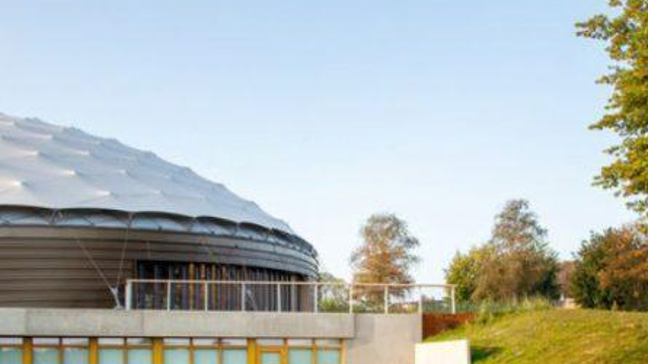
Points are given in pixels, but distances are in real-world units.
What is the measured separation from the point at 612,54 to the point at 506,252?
3607 centimetres

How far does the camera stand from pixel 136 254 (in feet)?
108

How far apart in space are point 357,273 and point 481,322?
37.9m

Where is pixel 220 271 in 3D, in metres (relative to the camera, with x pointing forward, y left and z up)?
(35.56, 3.70, -3.26)

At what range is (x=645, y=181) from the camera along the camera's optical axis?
25.0 m

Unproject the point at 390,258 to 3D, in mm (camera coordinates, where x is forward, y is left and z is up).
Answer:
(69257, -4809, -5478)

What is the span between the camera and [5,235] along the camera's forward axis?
30849 mm

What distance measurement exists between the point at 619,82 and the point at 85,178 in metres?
18.7

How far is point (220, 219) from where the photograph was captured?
35627 mm

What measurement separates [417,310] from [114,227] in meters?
10.4

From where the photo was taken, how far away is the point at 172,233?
34.1 meters

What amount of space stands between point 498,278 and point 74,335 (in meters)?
35.2

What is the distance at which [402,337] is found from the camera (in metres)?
29.8

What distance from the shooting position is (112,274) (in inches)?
1270

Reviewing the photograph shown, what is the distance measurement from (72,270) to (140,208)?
10.8 ft

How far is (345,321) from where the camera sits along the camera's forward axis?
29.5 m

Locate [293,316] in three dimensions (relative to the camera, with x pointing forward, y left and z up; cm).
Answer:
(2920, 90, -405)

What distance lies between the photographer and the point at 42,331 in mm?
28429
